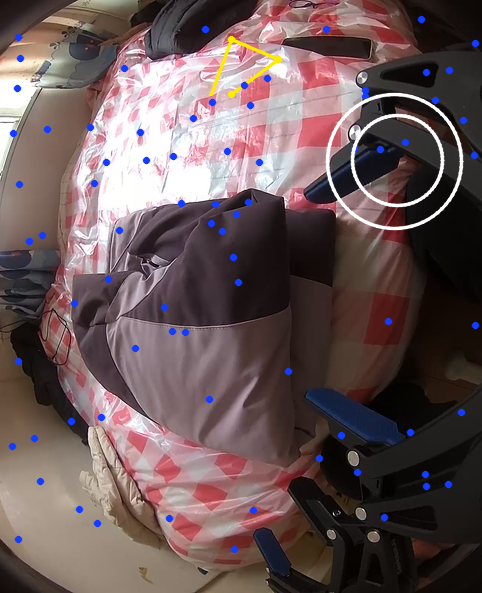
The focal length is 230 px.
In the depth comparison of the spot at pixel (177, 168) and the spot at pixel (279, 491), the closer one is the spot at pixel (279, 491).
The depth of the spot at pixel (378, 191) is 19 centimetres.
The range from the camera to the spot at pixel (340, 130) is 20 centimetres.
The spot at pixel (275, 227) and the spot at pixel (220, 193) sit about 20 centimetres from each other.
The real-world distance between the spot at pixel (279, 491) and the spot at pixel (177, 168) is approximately 60 centimetres.
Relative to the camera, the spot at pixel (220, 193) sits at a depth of 32 centimetres.
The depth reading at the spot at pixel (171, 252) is 24 centimetres.
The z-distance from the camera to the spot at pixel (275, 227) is 15 centimetres.
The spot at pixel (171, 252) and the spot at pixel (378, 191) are 23 centimetres apart.
